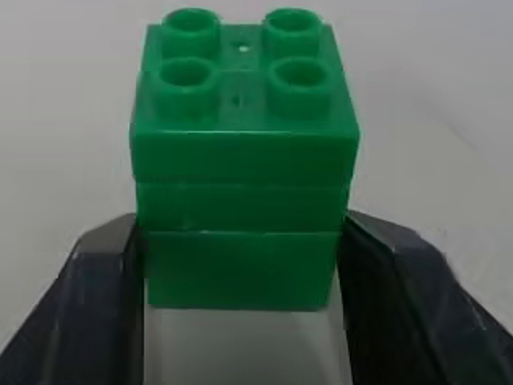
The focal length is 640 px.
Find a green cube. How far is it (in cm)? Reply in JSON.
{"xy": [243, 154], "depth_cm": 8.8}
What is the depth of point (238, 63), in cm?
9.8
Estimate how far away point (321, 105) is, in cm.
8.7
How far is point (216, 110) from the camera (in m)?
0.090
